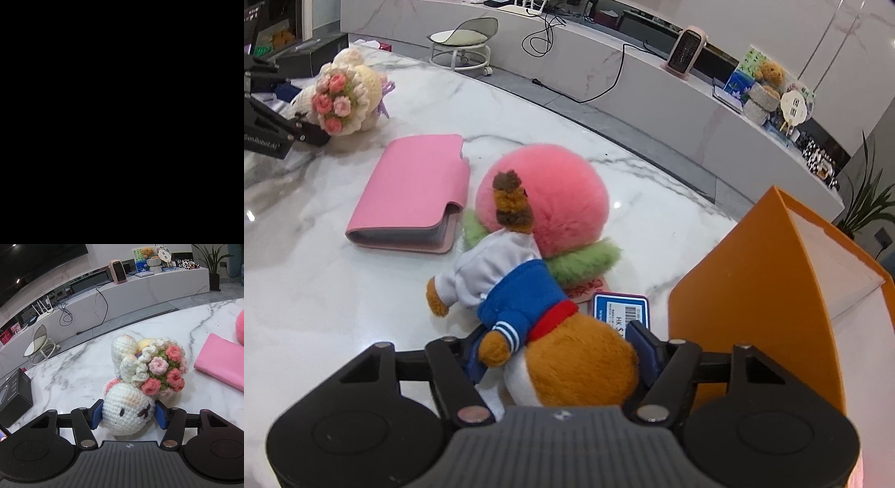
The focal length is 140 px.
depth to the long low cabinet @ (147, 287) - 1.146 m
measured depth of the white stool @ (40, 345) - 1.006 m
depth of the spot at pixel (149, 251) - 1.020 m
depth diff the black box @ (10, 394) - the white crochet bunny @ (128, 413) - 0.094 m
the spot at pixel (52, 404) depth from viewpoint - 0.224 m
